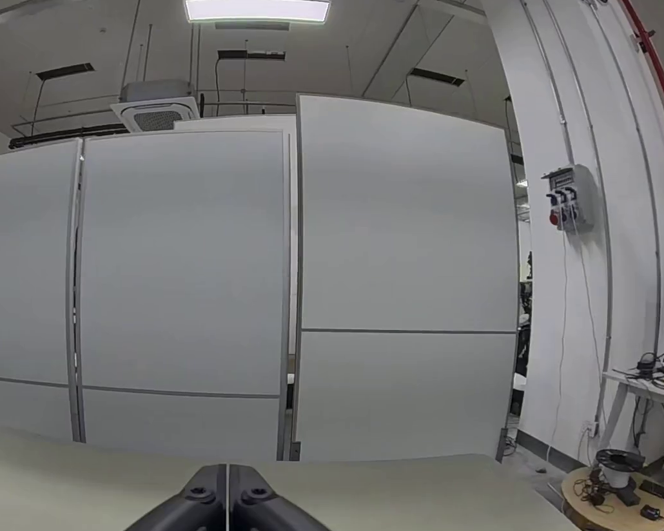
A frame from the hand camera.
Q1. What is the distance between the camera and point [120, 77]?
(a) 19.7 ft (b) 12.5 ft (c) 49.0 ft (d) 31.1 ft
A1. (a) 19.7 ft

Q2. From where this photo was taken, how far away is point [45, 299]?
(a) 3.0 ft (b) 4.3 ft (c) 2.0 ft
A2. (b) 4.3 ft

Q3. Report the depth value at point [75, 298].
(a) 4.5 ft (b) 2.7 ft
A3. (a) 4.5 ft

Q4. From this vantage point, how far off is point [213, 165]?
(a) 5.1 ft (b) 3.5 ft
A4. (a) 5.1 ft

Q5. How far back from the lens is point [317, 315]?
(a) 8.2 ft (b) 5.2 ft (c) 3.3 ft (d) 2.1 ft
A5. (b) 5.2 ft

Q6. Report the depth value at point [389, 218].
(a) 2.8 ft (b) 5.6 ft (c) 2.0 ft (d) 4.0 ft
A6. (b) 5.6 ft

